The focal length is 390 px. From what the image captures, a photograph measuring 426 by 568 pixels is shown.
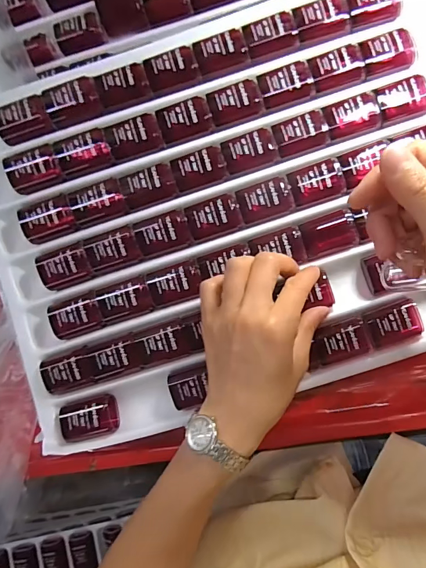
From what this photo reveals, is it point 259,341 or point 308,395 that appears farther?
point 308,395

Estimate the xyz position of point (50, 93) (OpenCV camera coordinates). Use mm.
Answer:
(-128, -153, 349)

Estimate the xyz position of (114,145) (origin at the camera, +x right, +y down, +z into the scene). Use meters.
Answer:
(-0.076, -0.110, 0.336)

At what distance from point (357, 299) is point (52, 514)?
2.254 feet

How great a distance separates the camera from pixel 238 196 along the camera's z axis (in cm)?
31.8

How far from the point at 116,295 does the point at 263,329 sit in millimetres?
139

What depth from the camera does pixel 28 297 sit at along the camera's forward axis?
0.360 metres

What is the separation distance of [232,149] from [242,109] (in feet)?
0.111

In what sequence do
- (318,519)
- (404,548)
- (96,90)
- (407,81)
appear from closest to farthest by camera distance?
(404,548)
(318,519)
(407,81)
(96,90)

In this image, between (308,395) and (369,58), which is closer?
(369,58)

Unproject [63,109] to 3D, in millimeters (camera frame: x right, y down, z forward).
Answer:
(-118, -140, 348)

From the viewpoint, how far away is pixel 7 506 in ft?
1.204

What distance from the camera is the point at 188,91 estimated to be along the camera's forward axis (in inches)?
13.12

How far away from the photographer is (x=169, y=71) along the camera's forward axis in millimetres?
335

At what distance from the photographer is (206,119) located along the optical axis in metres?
0.328

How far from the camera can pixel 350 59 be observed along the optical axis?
0.310 meters

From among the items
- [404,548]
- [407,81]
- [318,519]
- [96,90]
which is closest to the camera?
[404,548]

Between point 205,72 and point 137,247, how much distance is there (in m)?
0.153

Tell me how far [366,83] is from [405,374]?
25.7cm

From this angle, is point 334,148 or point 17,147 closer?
point 334,148

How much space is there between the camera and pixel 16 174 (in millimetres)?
347

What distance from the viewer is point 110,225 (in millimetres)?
343

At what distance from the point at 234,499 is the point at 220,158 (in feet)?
0.975
